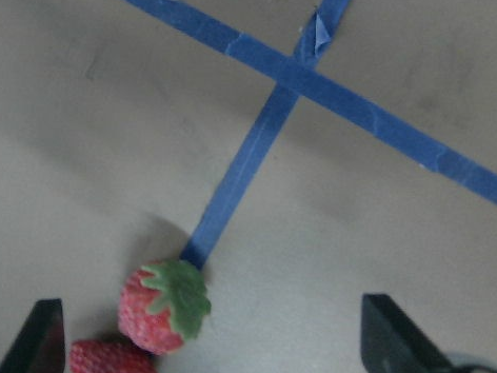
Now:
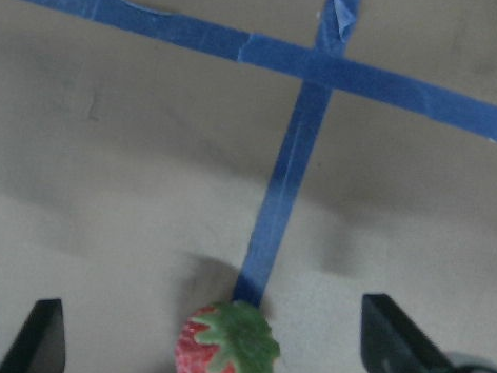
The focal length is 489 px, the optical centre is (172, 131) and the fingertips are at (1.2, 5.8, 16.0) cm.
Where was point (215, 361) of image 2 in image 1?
[155, 304]
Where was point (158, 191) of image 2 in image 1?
[133, 153]
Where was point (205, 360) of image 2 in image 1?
[146, 302]
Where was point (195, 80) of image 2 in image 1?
[185, 62]
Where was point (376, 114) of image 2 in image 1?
[331, 124]
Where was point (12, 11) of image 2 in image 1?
out of view
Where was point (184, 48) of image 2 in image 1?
[182, 33]
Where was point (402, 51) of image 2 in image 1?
[364, 75]
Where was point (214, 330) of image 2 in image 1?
[158, 278]
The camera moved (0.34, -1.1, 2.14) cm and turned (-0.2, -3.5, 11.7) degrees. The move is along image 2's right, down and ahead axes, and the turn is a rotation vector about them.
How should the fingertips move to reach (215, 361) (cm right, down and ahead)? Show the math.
Match in image 1: (155, 304)
Lens distortion: small
With the camera's turn undone = (155, 304) rotated by (0.2, 3.5, -11.7) degrees = (220, 299)
Parallax in y = 299 - 361 = -62 px
Pixels from centre = 299 - 131 = 168 px
Depth = (focal length * move down - pixels from centre * move ahead) / parallax = (489 * (-1.1) - 168 * 2.14) / (-62) = (-537.9 - 359.52) / (-62) = -897.42 / (-62) = 14.5 cm
Right of the camera = (x - centre x) * depth / focal length = (215 - 172) * 14.5 / 489 = 1.3 cm
Down from the camera = (y - centre y) * depth / focal length = (361 - 131) * 14.5 / 489 = 6.8 cm
Offset = (right, down, depth) - fingertips = (1.3, 6.8, 14.5) - (1.2, 5.8, 16.0) = (0.1, 1.0, -1.5) cm
If I closed now, would that point be between the fingertips? yes
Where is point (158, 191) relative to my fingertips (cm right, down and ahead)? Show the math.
Match in image 1: (133, 153)
Lens distortion: small
With the camera's turn undone = (133, 153) rotated by (0.2, 3.5, -11.7) degrees = (168, 156)
Parallax in y = 156 - 191 = -35 px
Pixels from centre = 156 - 131 = 25 px
Depth = (focal length * move down - pixels from centre * move ahead) / parallax = (489 * (-1.1) - 25 * 2.14) / (-35) = (-537.9 - 53.5) / (-35) = -591.4 / (-35) = 16.9 cm
Right of the camera = (x - centre x) * depth / focal length = (158 - 172) * 16.9 / 489 = -0.5 cm
Down from the camera = (y - centre y) * depth / focal length = (191 - 131) * 16.9 / 489 = 2.1 cm
Offset = (right, down, depth) - fingertips = (-0.5, 2.1, 16.9) - (1.2, 5.8, 16.0) = (-1.7, -3.7, 0.9) cm
If I closed now, would that point be between the fingertips? no
